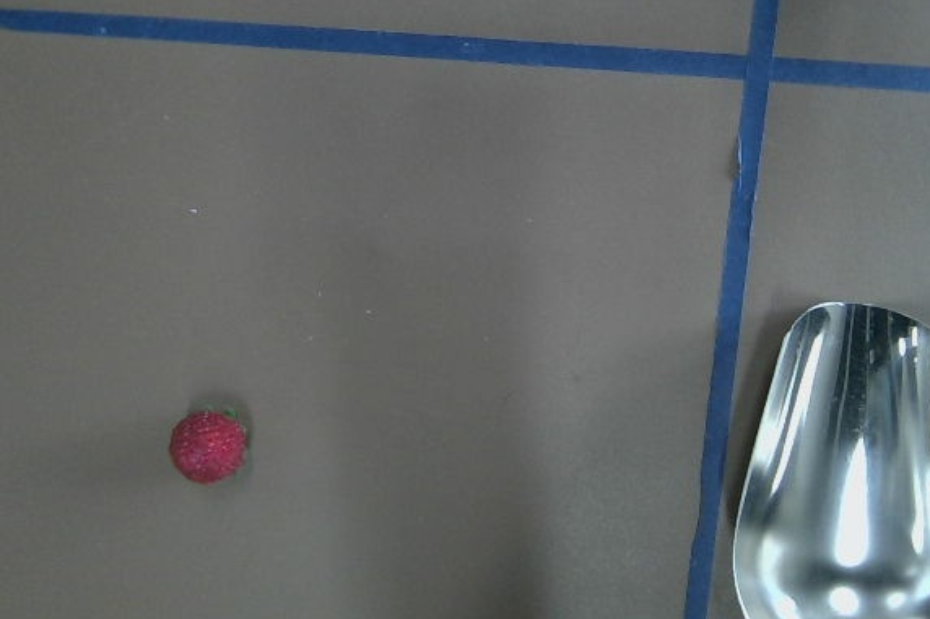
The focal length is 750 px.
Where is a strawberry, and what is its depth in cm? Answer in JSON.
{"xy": [208, 445], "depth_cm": 32.9}
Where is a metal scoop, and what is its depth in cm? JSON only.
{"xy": [860, 493], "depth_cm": 31.7}
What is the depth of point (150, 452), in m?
0.357
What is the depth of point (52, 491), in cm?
36.3
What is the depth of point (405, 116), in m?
0.332
